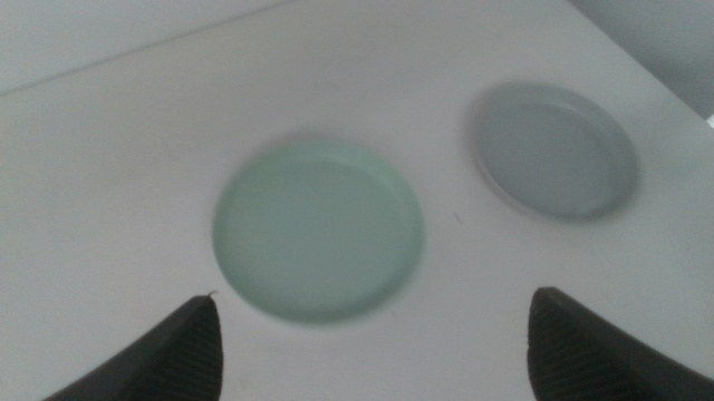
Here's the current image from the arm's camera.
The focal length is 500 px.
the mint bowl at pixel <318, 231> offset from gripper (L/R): Left: 0.040m
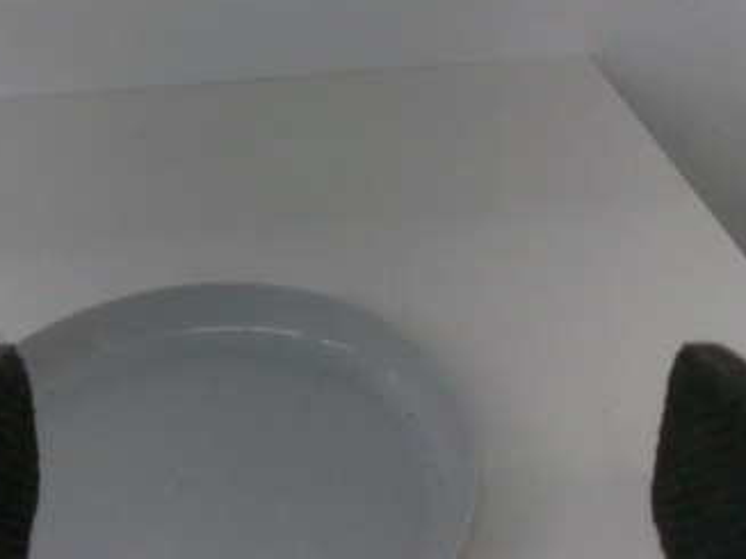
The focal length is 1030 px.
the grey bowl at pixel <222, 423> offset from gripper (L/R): Left: 0.033m
